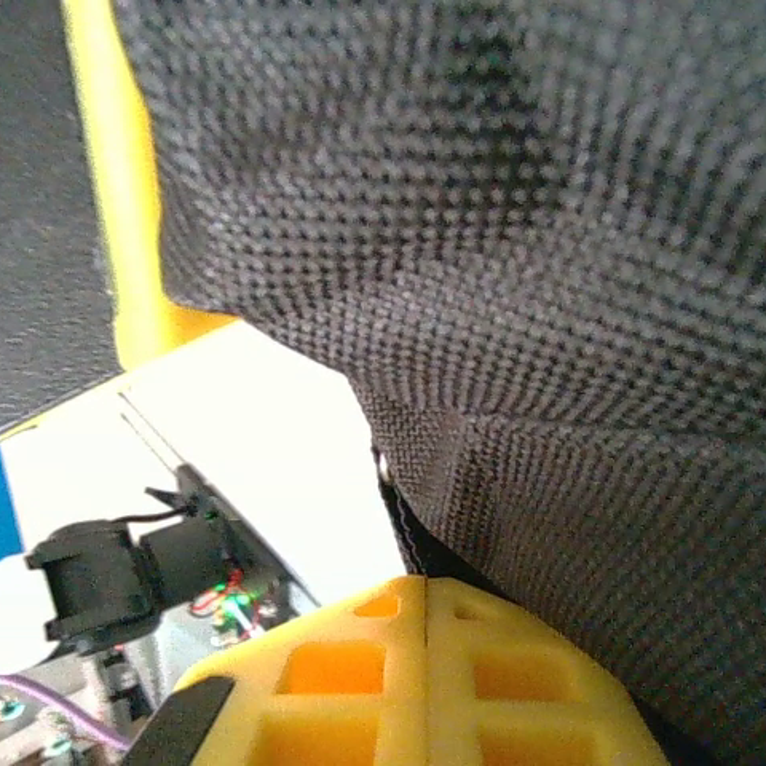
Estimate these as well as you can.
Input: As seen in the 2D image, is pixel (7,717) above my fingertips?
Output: No.
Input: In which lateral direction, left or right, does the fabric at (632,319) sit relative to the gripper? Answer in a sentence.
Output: It's right for the fabric at (632,319).
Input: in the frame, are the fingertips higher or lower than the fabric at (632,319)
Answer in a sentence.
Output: The fingertips are lower in the frame.
